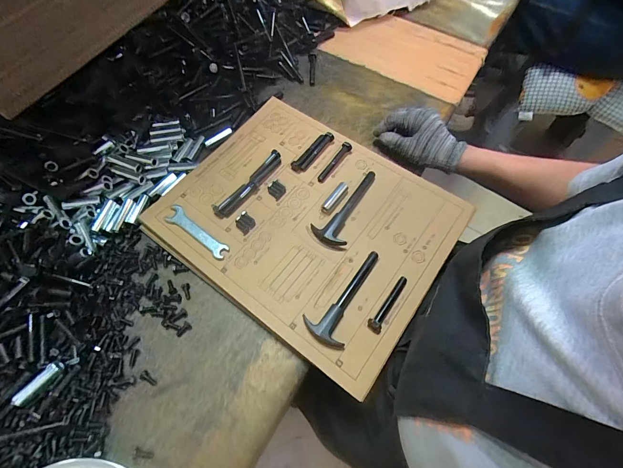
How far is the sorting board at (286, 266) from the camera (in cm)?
41.8
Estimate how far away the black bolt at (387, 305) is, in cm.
36.9
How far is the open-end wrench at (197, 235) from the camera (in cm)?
41.9
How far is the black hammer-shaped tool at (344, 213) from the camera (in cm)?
43.2
